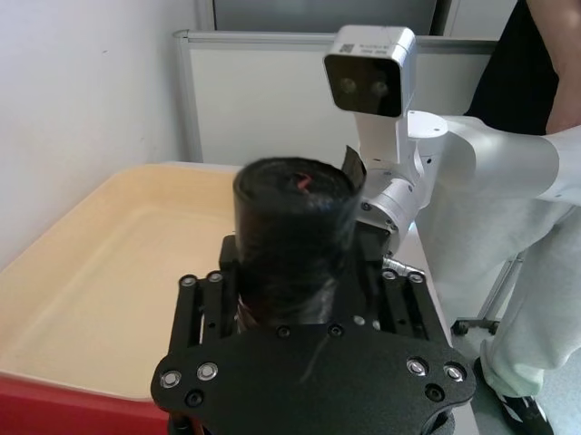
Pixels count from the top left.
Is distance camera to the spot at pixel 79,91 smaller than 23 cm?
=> no
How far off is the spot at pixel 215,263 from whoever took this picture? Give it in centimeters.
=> 54.8 cm
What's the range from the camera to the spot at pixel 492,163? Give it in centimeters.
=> 32.9 cm
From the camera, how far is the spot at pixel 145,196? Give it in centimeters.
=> 64.3 cm
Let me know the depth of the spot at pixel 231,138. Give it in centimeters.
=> 102.0 cm
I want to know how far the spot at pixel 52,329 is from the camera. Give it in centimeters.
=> 42.1 cm
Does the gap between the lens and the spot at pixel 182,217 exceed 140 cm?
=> no
